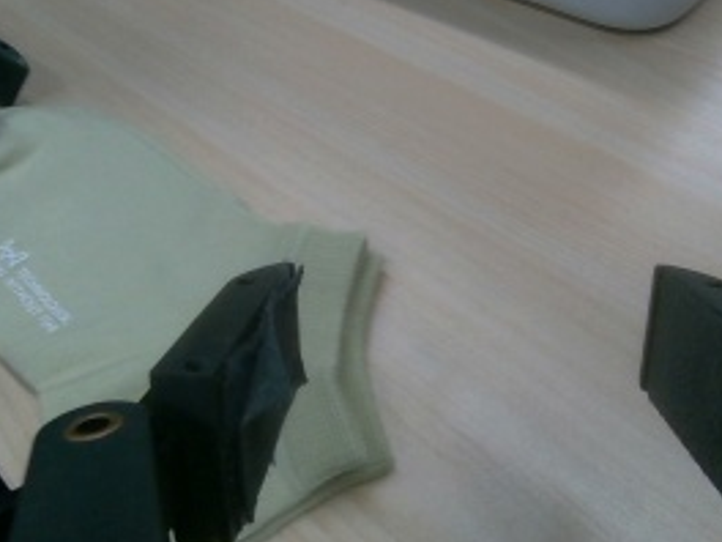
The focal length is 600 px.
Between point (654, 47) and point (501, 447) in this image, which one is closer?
point (501, 447)

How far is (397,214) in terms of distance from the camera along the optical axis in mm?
194

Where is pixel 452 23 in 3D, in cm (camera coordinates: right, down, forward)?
(4.0, -10.8, 25.5)

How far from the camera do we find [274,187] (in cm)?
20.8

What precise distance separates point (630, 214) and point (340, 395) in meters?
0.106

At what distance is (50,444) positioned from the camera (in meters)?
0.065

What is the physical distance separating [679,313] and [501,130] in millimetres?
136

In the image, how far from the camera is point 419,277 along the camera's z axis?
178 mm

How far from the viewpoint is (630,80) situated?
21.9 centimetres

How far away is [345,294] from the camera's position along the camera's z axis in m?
0.177

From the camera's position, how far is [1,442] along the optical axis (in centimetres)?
16.4

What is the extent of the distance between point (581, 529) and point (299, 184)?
137 mm

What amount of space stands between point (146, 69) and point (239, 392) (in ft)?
0.727

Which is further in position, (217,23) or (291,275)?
(217,23)

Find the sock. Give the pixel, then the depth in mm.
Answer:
(99, 275), 194 mm

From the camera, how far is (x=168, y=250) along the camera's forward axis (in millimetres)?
197

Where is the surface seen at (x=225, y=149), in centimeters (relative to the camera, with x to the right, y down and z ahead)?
(-4.9, -4.5, 22.3)

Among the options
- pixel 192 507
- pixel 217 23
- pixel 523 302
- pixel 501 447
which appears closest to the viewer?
pixel 192 507
